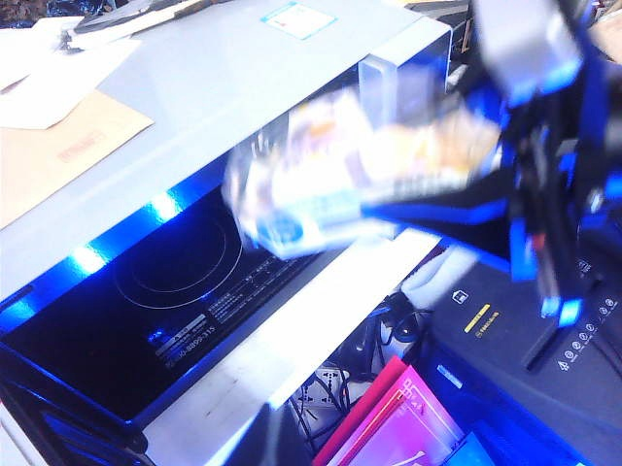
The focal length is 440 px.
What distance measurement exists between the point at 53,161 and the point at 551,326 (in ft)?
2.372

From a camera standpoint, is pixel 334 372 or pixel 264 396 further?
pixel 334 372

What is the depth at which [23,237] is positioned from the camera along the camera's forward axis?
286 millimetres

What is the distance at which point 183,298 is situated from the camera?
505 millimetres

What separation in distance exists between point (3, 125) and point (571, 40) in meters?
0.405

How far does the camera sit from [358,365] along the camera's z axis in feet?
2.932

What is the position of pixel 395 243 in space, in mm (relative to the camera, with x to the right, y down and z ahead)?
(99, 12, 573)

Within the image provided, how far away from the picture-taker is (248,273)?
51.9 cm

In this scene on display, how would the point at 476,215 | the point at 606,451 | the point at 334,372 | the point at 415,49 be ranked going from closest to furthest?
the point at 476,215
the point at 415,49
the point at 606,451
the point at 334,372

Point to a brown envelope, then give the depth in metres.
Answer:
(58, 146), 0.339 metres

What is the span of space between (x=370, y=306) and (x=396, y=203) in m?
0.315

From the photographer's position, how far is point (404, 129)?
24.8 centimetres

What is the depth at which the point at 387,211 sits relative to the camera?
235 mm

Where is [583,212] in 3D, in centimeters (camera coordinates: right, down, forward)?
(12.3, -1.0, 20.7)

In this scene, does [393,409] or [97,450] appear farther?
[393,409]

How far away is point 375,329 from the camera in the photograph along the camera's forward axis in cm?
92.4

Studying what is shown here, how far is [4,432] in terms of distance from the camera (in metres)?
0.206

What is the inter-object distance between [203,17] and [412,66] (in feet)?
0.721
